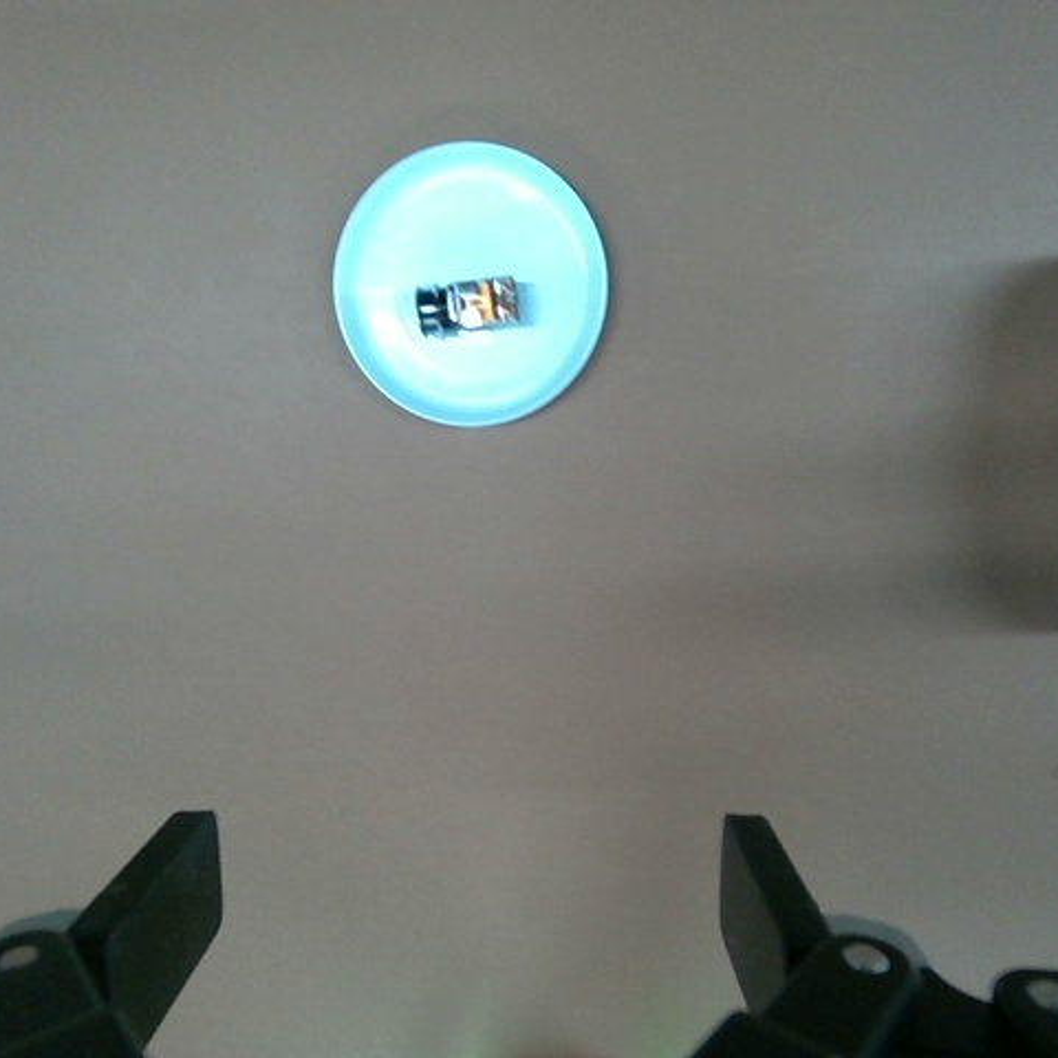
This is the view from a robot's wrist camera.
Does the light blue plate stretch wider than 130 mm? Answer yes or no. Yes
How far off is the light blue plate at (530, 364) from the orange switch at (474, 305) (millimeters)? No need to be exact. 56 mm
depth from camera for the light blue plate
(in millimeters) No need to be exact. 592 mm
